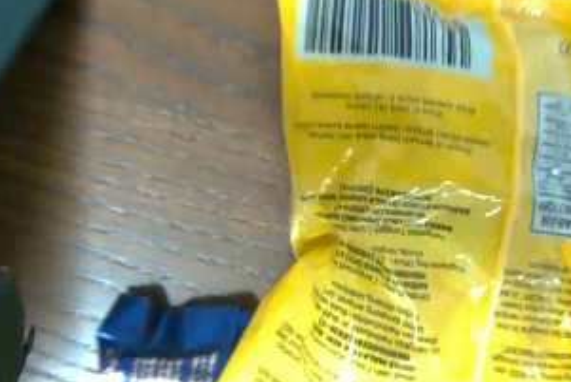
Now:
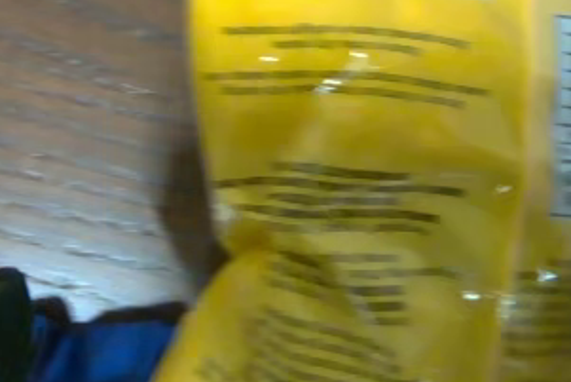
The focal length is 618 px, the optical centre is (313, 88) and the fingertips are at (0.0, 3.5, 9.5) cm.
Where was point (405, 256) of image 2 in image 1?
[429, 253]
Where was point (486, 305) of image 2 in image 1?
[485, 291]
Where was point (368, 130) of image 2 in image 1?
[407, 165]
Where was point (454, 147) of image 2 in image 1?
[465, 180]
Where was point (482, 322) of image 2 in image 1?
[482, 302]
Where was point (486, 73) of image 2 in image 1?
[488, 130]
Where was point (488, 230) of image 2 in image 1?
[487, 239]
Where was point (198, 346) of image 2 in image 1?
[279, 314]
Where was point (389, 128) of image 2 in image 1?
[421, 165]
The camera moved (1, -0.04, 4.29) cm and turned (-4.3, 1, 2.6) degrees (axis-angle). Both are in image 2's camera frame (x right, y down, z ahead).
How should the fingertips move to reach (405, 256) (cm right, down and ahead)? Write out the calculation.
Match in image 1: (429, 253)
Lens distortion: small
Without the rotation = (429, 253) rotated by (4.3, -1, -2.6) degrees = (422, 199)
Parallax in y = 199 - 256 = -57 px
Pixels from centre = 199 - 88 = 111 px
Depth = (focal length * move down - pixels from centre * move ahead) / parallax = (618 * (-0.04) - 111 * 4.29) / (-57) = (-24.72 - 476.19) / (-57) = -500.91 / (-57) = 8.8 cm
Right of the camera = (x - centre x) * depth / focal length = (405 - 313) * 8.8 / 618 = 1.3 cm
Down from the camera = (y - centre y) * depth / focal length = (256 - 88) * 8.8 / 618 = 2.4 cm
From the fingertips = (right, down, depth) - fingertips = (1.3, 2.4, 8.8) - (0.0, 3.5, 9.5) = (1.3, -1.1, -0.7) cm
If I closed now, would that point be between the fingertips? maybe
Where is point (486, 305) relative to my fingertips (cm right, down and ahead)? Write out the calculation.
Match in image 1: (485, 291)
Lens distortion: small
Without the rotation = (485, 291) rotated by (4.3, -1, -2.6) degrees = (478, 232)
Parallax in y = 232 - 305 = -73 px
Pixels from centre = 232 - 88 = 144 px
Depth = (focal length * move down - pixels from centre * move ahead) / parallax = (618 * (-0.04) - 144 * 4.29) / (-73) = (-24.72 - 617.76) / (-73) = -642.48 / (-73) = 8.8 cm
Right of the camera = (x - centre x) * depth / focal length = (486 - 313) * 8.8 / 618 = 2.5 cm
Down from the camera = (y - centre y) * depth / focal length = (305 - 88) * 8.8 / 618 = 3.1 cm
From the fingertips = (right, down, depth) - fingertips = (2.5, 3.1, 8.8) - (0.0, 3.5, 9.5) = (2.5, -0.4, -0.7) cm
If I closed now, would that point be between the fingertips? maybe
